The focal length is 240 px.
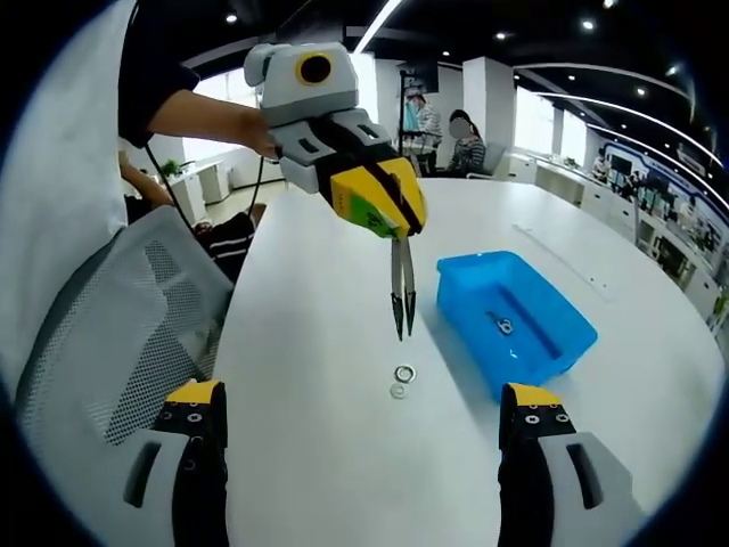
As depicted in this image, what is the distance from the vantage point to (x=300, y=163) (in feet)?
0.427

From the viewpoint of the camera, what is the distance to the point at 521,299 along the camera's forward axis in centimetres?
26.0

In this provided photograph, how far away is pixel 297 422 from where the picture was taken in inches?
6.41

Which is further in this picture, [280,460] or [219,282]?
[219,282]

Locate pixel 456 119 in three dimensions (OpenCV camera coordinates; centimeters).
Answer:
(84.0, -148.8, 177.3)

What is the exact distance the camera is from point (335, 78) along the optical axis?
0.132m

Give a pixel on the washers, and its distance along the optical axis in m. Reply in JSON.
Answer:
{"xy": [402, 377], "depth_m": 0.199}

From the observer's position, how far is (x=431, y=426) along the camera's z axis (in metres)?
0.158

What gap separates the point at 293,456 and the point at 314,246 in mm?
323

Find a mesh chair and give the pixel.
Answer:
(104, 343)

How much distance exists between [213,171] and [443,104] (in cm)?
424.6

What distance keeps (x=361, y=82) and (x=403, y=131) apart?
2.697 metres

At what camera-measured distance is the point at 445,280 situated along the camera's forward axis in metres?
0.245

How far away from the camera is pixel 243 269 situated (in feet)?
1.144

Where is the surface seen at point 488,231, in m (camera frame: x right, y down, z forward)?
(0.249, -0.095, 0.442)

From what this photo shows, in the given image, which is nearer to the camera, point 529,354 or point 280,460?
point 280,460

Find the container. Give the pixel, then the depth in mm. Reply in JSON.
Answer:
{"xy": [513, 313], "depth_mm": 251}

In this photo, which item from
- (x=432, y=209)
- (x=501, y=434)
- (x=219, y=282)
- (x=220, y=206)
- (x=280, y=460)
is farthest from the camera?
(x=220, y=206)

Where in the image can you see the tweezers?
(401, 286)

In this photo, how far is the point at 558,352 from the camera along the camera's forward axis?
192 millimetres

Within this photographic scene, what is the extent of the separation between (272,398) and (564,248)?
1.899 ft
